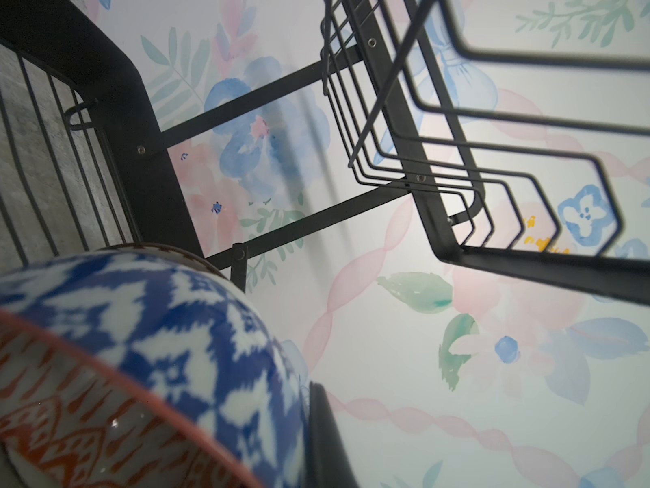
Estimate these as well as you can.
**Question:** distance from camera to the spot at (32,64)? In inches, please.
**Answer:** 6.4

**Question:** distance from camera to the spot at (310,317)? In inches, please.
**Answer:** 13.0

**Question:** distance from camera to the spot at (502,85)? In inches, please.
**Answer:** 12.9

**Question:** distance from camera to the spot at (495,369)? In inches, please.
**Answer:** 13.8

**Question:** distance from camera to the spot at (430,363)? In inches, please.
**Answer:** 13.6

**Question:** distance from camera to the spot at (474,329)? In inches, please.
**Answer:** 13.6

